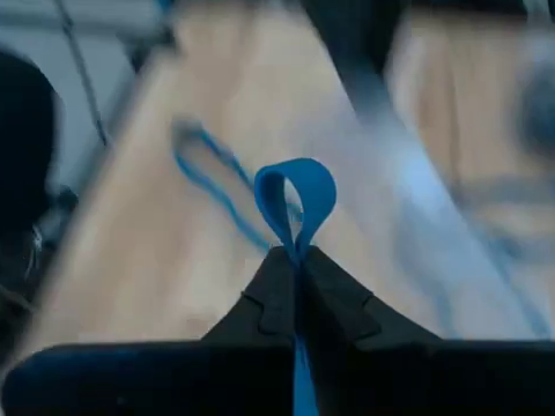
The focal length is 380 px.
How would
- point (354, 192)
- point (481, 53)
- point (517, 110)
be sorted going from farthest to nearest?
point (481, 53)
point (517, 110)
point (354, 192)

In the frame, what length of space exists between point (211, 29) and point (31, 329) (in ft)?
1.16

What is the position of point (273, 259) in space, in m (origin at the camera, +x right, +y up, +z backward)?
(-0.001, -0.013, -0.094)

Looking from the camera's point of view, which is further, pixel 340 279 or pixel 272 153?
pixel 272 153

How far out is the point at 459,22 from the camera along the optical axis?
1.432ft

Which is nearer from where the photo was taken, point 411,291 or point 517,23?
point 411,291

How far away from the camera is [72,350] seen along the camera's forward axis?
0.04 metres

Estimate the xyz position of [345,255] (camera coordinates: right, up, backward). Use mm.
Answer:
(52, -37, -290)

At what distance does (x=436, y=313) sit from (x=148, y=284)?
210 mm

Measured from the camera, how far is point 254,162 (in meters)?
0.33

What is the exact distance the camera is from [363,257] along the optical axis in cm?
28.9

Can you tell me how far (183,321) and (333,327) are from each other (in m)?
0.21

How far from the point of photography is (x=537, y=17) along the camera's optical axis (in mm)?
437

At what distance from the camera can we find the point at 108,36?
42.1cm

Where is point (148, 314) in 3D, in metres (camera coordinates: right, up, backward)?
(-0.092, -0.077, -0.263)

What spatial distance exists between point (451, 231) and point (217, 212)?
188 millimetres

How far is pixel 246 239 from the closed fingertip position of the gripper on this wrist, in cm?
18.8

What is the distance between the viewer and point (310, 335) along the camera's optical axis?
8.7cm

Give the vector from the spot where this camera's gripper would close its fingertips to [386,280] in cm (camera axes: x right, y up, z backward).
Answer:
(7.5, -3.5, -17.1)

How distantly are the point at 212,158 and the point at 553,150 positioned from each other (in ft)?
1.00

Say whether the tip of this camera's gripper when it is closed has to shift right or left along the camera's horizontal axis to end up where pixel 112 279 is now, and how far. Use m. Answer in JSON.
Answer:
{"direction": "left", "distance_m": 0.130}

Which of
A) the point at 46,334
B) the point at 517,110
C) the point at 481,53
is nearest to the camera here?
the point at 46,334

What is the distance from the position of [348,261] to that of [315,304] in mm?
211

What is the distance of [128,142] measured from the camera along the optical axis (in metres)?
0.34

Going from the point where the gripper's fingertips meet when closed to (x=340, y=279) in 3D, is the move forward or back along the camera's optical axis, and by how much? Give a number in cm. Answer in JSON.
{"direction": "back", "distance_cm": 2.6}

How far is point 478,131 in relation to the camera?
35.4cm

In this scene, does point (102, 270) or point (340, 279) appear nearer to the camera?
point (340, 279)
